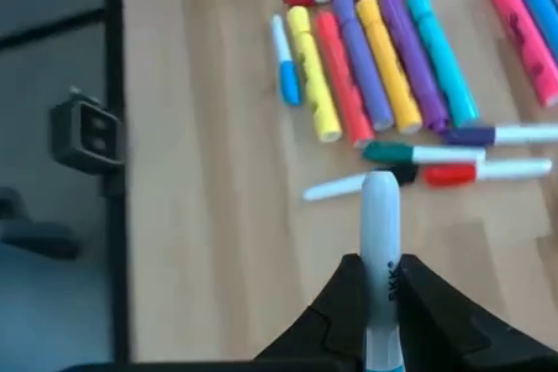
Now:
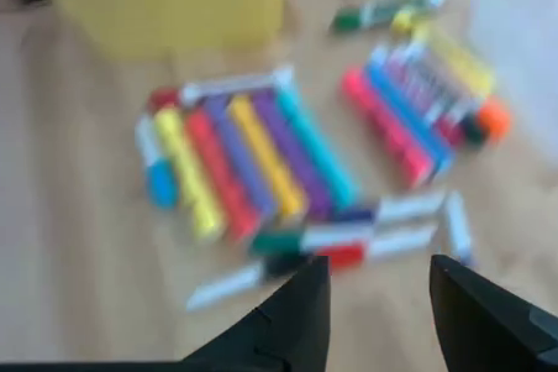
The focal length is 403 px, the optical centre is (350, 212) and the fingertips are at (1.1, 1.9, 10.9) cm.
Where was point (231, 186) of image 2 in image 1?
[351, 91]
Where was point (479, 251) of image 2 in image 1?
out of view
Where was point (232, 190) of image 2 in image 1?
[351, 97]
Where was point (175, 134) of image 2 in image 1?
[304, 33]
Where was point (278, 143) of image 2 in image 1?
[400, 50]
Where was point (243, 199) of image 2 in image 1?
[360, 107]
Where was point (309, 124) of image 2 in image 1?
[437, 28]
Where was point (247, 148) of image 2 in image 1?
[368, 54]
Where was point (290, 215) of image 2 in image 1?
[406, 126]
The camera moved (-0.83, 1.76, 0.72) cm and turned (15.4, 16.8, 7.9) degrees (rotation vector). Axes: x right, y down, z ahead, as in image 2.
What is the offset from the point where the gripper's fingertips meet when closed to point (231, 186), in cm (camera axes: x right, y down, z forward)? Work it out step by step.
Same point in image 1: (351, 91)
Lens distortion: small
With the camera's turn undone = (351, 91) rotated by (-15.4, -16.8, -7.9) degrees = (222, 210)
Parallax in y = 210 − 186 = 24 px
Pixels from centre = 210 − 212 = -2 px
Depth = (focal length × move down − pixels from centre × move ahead) ÷ parallax = (403 × 1.76 − (-2) × 0.72) ÷ 24 = (709.28 − (-1.44)) ÷ 24 = 710.72 ÷ 24 = 29.6 cm
Right of the camera = (x − centre x) × depth ÷ focal length = (231 − 350) × 29.6 ÷ 403 = -8.7 cm
Down from the camera = (y − centre y) × depth ÷ focal length = (186 − 212) × 29.6 ÷ 403 = -1.9 cm
Offset = (right, down, depth) − fingertips = (-8.7, -1.9, 29.6) − (1.1, 1.9, 10.9) = (-9.8, -3.8, 18.7) cm
Between the fingers? no
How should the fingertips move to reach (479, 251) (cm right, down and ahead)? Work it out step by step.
Same point in image 1: out of view, so can't triangulate
Depth ≈ 29.8 cm
Right of the camera = (x − centre x) × depth ÷ focal length = (479 − 350) × 29.8 ÷ 403 = 9.5 cm
Down from the camera = (y − centre y) × depth ÷ focal length = (251 − 212) × 29.8 ÷ 403 = 2.9 cm
Offset = (right, down, depth) − fingertips = (9.5, 2.9, 29.8) − (1.1, 1.9, 10.9) = (8.4, 1.0, 18.9) cm
Between the fingers? no
